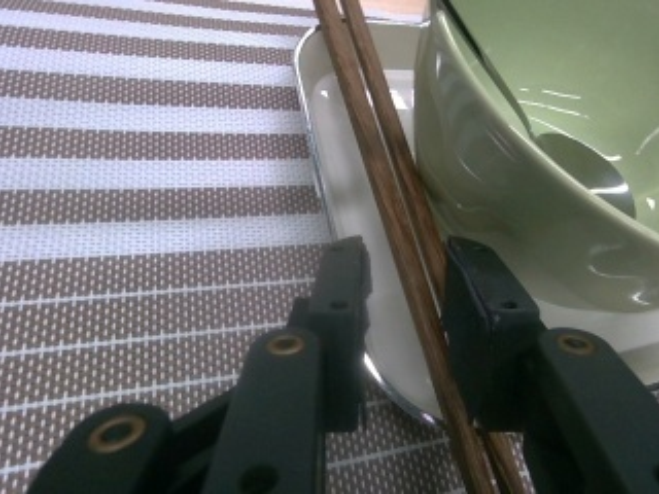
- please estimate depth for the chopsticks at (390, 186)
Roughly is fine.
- 11 centimetres
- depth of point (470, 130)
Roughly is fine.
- 9 centimetres
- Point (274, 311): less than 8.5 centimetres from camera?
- No
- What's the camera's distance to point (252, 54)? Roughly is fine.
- 18 centimetres
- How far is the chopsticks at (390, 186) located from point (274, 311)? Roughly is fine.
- 5 centimetres
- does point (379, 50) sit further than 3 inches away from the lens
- Yes
